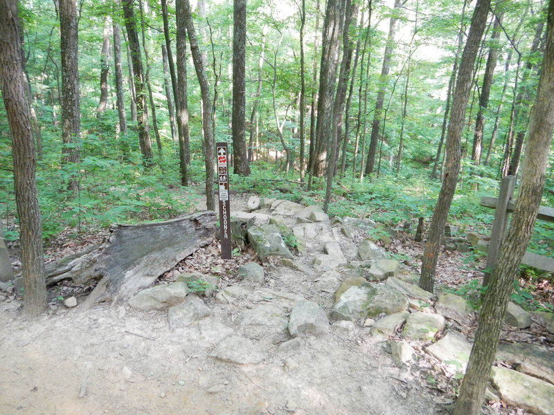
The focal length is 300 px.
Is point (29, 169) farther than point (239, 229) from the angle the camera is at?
No

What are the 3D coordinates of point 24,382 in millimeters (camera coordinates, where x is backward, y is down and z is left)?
(-2754, 1581, 2282)

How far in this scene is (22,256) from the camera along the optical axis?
11.5 feet

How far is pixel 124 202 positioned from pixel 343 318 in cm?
449

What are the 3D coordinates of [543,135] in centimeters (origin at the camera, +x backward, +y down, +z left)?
(-192, -45, -168)

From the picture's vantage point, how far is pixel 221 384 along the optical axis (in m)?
2.87

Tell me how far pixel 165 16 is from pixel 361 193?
7949mm

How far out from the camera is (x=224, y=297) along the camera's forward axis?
14.0ft

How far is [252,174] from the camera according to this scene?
1242cm

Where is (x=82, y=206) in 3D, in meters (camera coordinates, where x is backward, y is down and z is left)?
(-5.61, -0.02, 3.59)

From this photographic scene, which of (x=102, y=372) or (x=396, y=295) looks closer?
(x=102, y=372)

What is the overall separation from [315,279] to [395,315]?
5.34 feet

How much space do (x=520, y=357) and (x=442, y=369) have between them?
0.94 metres

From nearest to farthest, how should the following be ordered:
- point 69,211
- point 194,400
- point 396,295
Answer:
1. point 194,400
2. point 396,295
3. point 69,211

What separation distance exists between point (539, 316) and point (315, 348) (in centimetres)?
321

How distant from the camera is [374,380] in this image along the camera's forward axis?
294 centimetres

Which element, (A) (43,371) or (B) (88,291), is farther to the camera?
(B) (88,291)

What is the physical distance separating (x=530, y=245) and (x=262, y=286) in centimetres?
463

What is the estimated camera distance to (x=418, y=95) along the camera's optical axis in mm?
20812

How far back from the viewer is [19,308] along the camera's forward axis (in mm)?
3723

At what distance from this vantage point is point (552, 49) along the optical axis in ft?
5.88

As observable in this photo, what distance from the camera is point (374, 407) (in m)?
2.63

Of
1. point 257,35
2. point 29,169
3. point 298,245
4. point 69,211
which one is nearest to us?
point 29,169
